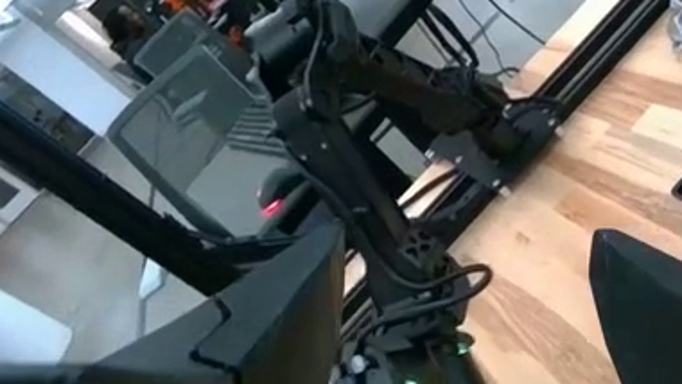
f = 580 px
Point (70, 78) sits 508.3 cm from the camera.
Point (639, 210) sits 57.2 cm from the camera.
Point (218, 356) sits 6.5 cm from the camera.
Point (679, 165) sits 56.7 cm from the camera.
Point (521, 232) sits 68.6 cm from the camera.
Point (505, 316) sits 62.2 cm from the camera.
